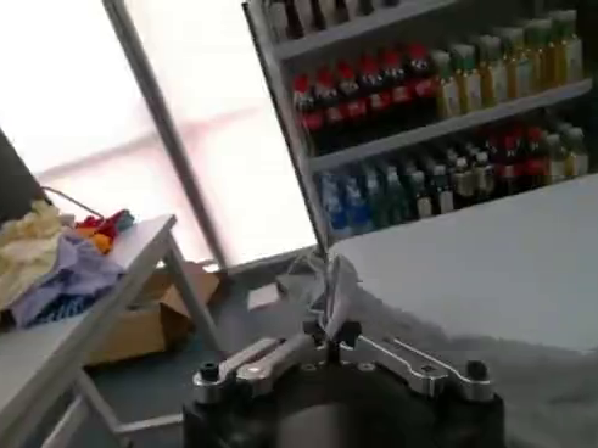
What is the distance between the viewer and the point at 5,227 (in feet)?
2.60

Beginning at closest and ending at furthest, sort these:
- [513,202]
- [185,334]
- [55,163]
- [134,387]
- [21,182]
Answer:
1. [513,202]
2. [21,182]
3. [134,387]
4. [185,334]
5. [55,163]

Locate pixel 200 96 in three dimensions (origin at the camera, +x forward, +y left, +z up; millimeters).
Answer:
(1890, 461, 594)

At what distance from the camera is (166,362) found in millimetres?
1754

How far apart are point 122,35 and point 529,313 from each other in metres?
1.95

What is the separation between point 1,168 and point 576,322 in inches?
45.24

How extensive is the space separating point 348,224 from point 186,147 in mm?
1000

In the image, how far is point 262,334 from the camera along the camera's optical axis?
1689 millimetres

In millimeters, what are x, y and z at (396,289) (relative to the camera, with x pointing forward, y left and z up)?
(457, -111, -75)

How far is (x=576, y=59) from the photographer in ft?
3.83

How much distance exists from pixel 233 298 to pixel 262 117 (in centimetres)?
90.3

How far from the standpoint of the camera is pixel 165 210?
2.13 metres

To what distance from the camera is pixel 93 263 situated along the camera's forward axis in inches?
29.97

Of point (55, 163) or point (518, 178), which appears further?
point (55, 163)

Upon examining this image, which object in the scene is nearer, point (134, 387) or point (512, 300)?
point (512, 300)

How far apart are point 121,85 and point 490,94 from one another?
1600 mm

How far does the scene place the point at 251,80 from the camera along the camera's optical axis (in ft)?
6.05

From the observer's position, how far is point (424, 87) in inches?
48.23

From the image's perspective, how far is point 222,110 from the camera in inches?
74.93

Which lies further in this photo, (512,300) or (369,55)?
(369,55)

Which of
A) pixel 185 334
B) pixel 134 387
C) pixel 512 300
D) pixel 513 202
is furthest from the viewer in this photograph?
pixel 185 334

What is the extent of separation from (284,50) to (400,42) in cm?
49.8

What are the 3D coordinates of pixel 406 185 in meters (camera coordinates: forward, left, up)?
(1.370, -0.367, 0.130)
